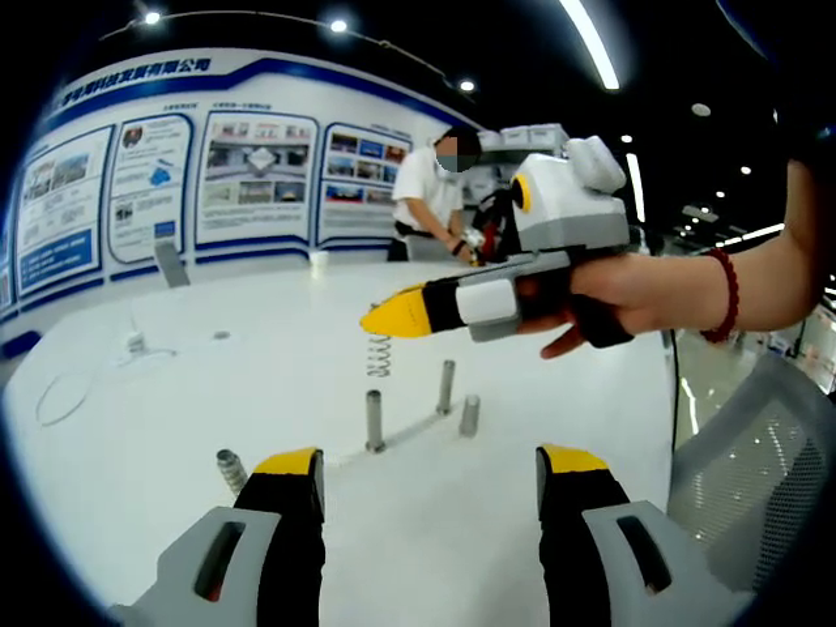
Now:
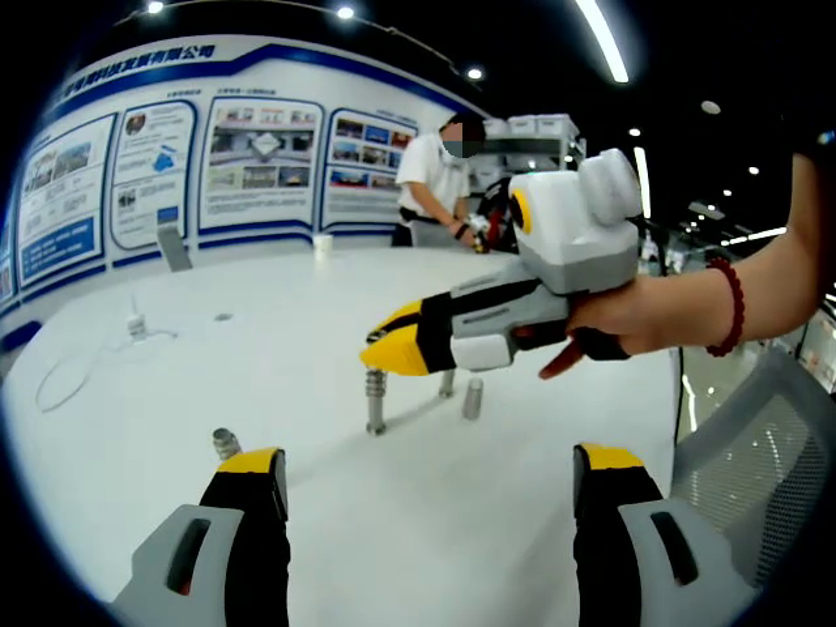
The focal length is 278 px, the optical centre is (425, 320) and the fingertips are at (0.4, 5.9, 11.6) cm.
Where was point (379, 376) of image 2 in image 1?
[377, 396]
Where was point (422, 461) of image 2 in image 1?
[420, 478]
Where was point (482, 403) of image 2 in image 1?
[479, 420]
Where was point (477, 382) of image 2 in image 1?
[474, 398]
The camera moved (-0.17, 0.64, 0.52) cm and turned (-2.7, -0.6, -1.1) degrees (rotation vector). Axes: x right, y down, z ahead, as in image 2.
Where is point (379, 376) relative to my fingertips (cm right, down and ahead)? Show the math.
Match in image 1: (377, 396)
Lens distortion: small
Without the rotation = (377, 396) rotated by (2.7, 0.6, 1.1) degrees = (379, 381)
Shift in y = 381 - 376 = 5 px, too small to triangulate
Estimated depth: about 19.8 cm
Right of the camera = (x - centre x) * depth / focal length = (379 - 425) * 19.8 / 278 = -3.3 cm
Down from the camera = (y - centre y) * depth / focal length = (376 - 320) * 19.8 / 278 = 4.0 cm
Offset = (right, down, depth) - fingertips = (-3.3, 4.0, 19.8) - (0.4, 5.9, 11.6) = (-3.7, -1.9, 8.2) cm
Would closing now pinch that exact spot? no
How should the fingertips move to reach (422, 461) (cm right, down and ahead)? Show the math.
Match in image 1: (420, 478)
Lens distortion: too large to triangulate
Estimated depth: about 19.2 cm
Right of the camera: about -0.2 cm
Down from the camera: about 10.8 cm
Offset = (right, down, depth) - fingertips = (-0.2, 10.8, 19.2) - (0.4, 5.9, 11.6) = (-0.6, 4.9, 7.6) cm
Would closing now pinch that exact spot? no
